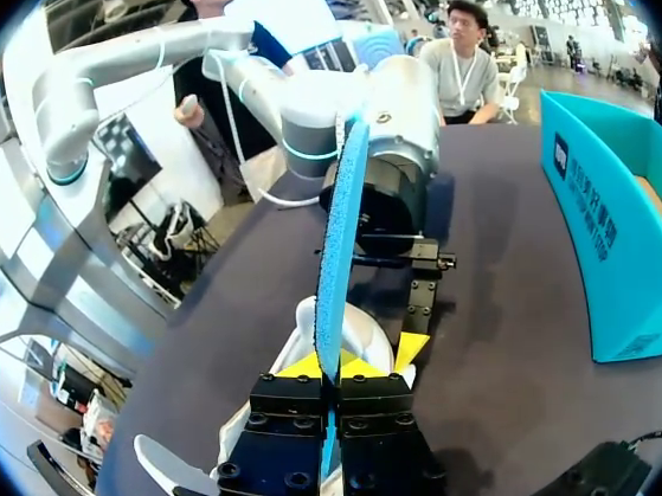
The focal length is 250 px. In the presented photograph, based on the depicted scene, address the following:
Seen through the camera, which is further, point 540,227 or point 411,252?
point 540,227

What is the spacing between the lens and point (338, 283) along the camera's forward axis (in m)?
0.08

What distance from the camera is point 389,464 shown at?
0.05 m

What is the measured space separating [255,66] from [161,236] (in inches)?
77.05

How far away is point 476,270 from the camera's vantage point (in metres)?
0.25

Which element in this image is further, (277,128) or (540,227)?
(277,128)

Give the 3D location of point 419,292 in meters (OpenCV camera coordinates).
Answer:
(0.070, 0.035, 0.187)

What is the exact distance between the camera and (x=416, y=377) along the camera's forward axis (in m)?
0.20

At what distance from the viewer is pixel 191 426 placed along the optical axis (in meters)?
0.23

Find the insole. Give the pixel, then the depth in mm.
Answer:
(340, 217), 77 mm

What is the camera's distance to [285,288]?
1.144 ft

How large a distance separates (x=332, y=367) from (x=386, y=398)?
0.084ft

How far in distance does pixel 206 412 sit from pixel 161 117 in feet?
10.38

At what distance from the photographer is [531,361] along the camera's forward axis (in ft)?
0.50

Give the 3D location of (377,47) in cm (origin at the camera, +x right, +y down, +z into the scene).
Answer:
(51.1, -227.6, 211.4)

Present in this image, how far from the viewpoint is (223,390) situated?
0.842ft

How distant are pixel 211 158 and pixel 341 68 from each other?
2.39m

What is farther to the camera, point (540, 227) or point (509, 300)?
point (540, 227)
